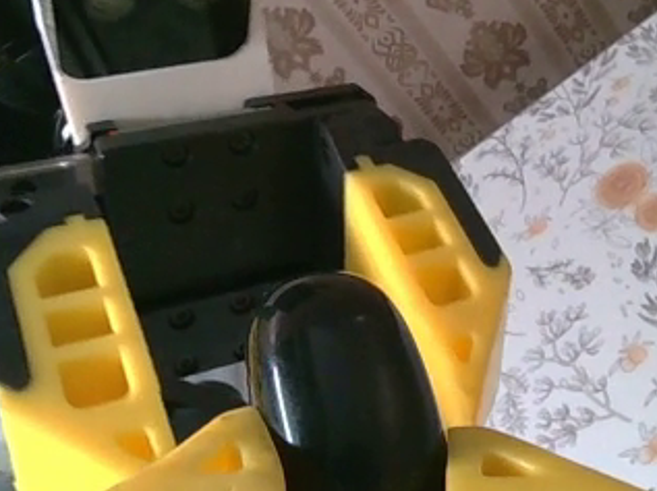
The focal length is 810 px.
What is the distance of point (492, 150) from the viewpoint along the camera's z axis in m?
0.68

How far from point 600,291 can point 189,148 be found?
15.69 inches

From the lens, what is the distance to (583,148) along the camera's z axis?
0.61 metres

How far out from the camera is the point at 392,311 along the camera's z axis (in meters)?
0.09

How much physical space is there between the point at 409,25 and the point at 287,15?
11.0cm

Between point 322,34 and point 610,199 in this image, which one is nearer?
point 610,199

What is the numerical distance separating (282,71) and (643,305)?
1.211 feet

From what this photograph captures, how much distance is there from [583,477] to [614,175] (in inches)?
20.92

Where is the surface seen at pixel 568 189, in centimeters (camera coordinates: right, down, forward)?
(17.8, -4.2, 59.3)

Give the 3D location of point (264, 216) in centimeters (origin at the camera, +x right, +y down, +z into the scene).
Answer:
(-1.6, -0.7, 19.8)

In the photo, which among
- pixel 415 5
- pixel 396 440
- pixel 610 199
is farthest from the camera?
pixel 415 5

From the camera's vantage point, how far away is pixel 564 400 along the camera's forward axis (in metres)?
0.49

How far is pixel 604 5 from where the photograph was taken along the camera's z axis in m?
0.72

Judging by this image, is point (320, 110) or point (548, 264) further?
point (548, 264)

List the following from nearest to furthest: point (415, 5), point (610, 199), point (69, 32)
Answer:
point (69, 32)
point (610, 199)
point (415, 5)

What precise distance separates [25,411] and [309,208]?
88 mm

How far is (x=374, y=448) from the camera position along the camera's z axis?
83 millimetres

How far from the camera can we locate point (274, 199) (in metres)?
0.20

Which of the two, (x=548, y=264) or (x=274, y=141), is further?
(x=548, y=264)

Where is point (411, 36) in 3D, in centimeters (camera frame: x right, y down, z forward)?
(7.4, -18.7, 70.8)

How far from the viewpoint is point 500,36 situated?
0.72 m

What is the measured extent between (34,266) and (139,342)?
0.03m

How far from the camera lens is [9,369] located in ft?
0.46
